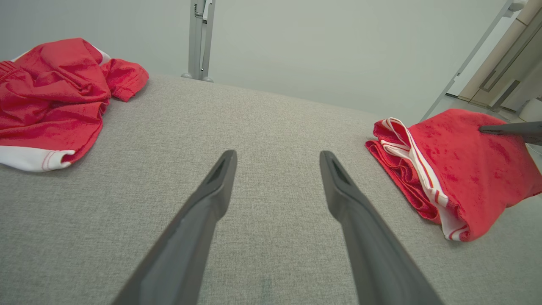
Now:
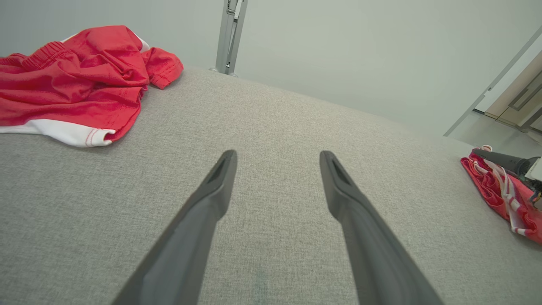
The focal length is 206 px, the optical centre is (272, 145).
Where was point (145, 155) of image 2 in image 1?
[109, 174]
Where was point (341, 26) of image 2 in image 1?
[311, 23]
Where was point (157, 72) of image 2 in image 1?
[119, 84]
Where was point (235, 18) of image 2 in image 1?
[204, 19]
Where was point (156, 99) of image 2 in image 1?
[120, 112]
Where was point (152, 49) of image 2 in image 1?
[112, 60]
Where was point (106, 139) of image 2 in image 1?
[64, 161]
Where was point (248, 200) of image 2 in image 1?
hidden
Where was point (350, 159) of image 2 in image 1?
hidden
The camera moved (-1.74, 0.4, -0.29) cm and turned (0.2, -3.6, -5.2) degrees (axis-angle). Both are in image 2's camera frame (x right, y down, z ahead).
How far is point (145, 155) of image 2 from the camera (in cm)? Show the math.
Same point in image 1: (109, 174)
Lens distortion: too large to triangulate
Depth ≈ 19.1 cm
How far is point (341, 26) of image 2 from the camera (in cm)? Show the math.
Same point in image 1: (311, 23)
Lens distortion: small
With the camera's turn undone = (311, 23) rotated by (-0.2, 3.6, 5.2) degrees = (336, 27)
Disparity in x = 336 - 341 = -5 px, too small to triangulate
Depth ≈ 62.2 cm
